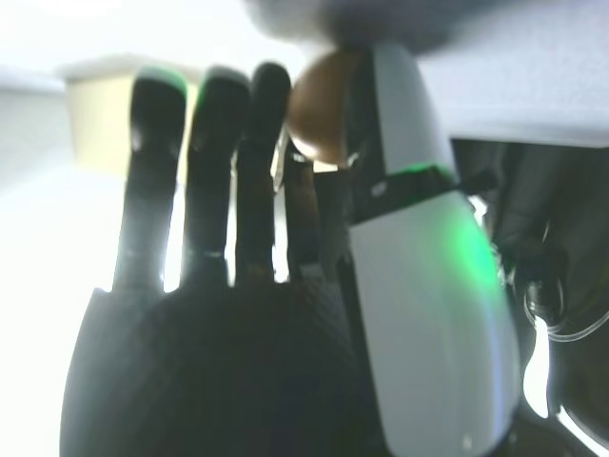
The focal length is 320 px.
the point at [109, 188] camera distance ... 54.0 centimeters
